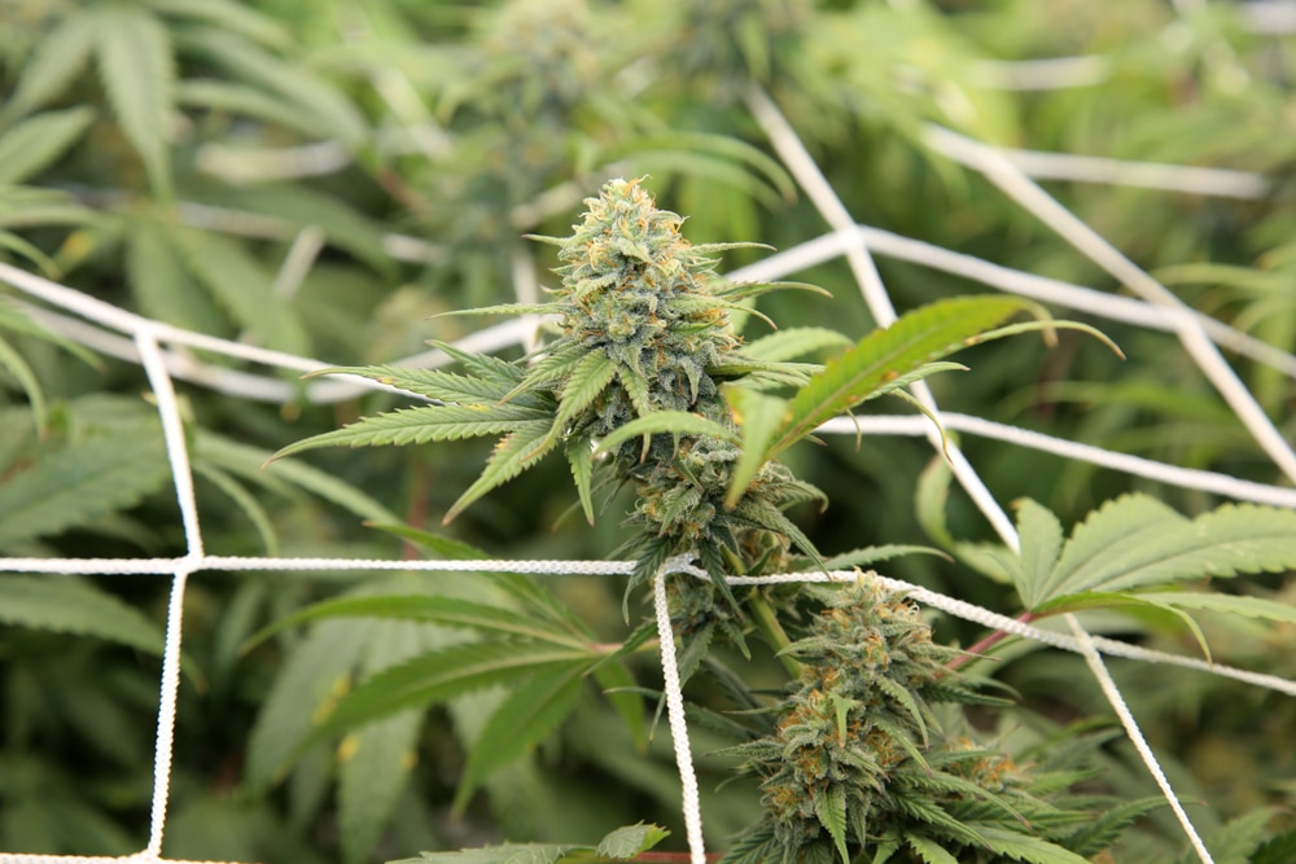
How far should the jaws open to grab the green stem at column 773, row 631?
0.6 cm
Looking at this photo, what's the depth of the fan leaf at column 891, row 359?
35.0 cm
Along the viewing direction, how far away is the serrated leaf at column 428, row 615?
44.7 cm
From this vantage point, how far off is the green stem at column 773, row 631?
41.5 cm
